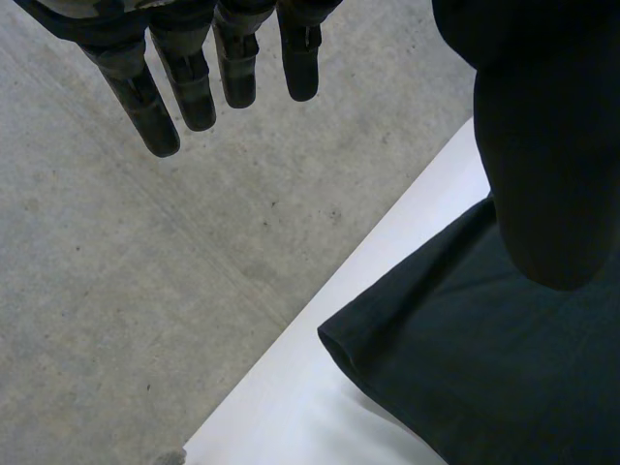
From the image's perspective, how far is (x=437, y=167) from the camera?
0.750m

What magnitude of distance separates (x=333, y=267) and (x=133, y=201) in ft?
1.171

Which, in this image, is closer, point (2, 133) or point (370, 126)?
point (2, 133)

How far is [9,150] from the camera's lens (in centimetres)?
53.5

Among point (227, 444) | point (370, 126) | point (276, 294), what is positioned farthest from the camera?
point (370, 126)

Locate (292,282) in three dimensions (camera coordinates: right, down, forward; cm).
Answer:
(-3.3, 8.2, 67.1)

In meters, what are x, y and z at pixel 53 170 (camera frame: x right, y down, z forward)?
(-0.378, -0.097, 0.554)

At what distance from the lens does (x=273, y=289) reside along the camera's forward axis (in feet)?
2.153

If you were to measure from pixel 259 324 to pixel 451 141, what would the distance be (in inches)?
22.22

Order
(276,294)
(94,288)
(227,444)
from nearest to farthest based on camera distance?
(227,444) → (94,288) → (276,294)

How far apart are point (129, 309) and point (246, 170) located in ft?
0.960

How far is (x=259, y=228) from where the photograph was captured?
2.169ft

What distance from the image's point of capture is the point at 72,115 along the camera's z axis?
57.2cm

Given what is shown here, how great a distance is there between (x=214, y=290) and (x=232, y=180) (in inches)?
7.40

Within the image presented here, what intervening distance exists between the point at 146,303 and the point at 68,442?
20.7 centimetres

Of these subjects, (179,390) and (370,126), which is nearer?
(179,390)

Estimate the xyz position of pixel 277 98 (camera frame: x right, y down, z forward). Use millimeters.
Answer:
(-62, -257, 709)

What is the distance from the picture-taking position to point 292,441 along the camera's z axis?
1.184 feet

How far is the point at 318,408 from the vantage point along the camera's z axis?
374 millimetres

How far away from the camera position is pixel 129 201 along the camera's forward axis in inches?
23.13

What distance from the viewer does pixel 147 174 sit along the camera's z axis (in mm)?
603

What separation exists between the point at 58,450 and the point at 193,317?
0.795 feet

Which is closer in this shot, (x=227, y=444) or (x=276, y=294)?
(x=227, y=444)
